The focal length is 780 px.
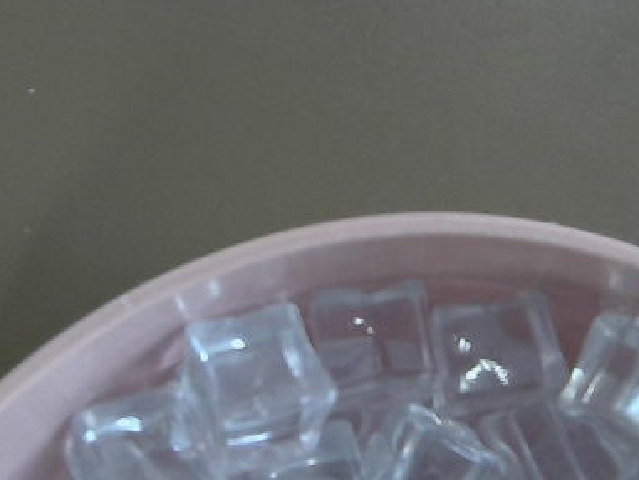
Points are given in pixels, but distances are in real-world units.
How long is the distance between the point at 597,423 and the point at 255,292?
0.072 m

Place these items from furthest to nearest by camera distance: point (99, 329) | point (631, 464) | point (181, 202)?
point (181, 202) → point (631, 464) → point (99, 329)

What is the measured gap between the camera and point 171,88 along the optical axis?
0.227 metres

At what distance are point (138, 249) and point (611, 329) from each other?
13.2cm

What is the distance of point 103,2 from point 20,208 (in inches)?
2.54

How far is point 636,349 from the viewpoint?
150mm

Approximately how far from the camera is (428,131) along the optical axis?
0.225 m

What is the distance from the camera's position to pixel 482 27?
22.7cm

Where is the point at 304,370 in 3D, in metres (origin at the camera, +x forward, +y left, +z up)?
(0.156, 0.003, -0.026)

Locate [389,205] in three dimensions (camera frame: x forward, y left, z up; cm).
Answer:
(22.4, -2.0, 1.0)

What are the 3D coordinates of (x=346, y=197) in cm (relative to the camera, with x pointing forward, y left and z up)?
(22.4, -0.8, 1.2)

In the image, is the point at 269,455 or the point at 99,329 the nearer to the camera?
the point at 99,329

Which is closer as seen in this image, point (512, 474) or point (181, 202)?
point (512, 474)

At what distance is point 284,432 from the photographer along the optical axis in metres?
0.158

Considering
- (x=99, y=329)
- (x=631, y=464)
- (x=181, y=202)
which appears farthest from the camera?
(x=181, y=202)

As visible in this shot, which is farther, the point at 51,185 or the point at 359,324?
the point at 51,185

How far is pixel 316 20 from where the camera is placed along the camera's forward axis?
228 mm

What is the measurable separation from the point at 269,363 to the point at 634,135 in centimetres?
13.6

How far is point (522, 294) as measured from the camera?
15.6 centimetres

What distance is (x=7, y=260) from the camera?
22.5cm

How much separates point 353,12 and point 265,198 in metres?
0.061

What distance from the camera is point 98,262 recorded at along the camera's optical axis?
22.4 cm

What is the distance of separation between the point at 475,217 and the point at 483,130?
26 mm
